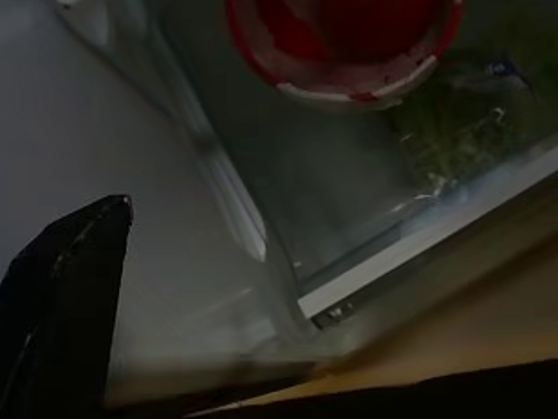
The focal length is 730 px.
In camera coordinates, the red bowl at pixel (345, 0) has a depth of forty-one centimetres.
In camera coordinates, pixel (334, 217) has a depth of fifty centimetres.
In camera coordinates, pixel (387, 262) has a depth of forty-one centimetres.
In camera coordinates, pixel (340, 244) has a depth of forty-nine centimetres.
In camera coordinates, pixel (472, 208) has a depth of forty-one centimetres.
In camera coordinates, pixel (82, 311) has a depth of nine centimetres.
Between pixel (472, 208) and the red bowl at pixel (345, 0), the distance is fourteen centimetres.
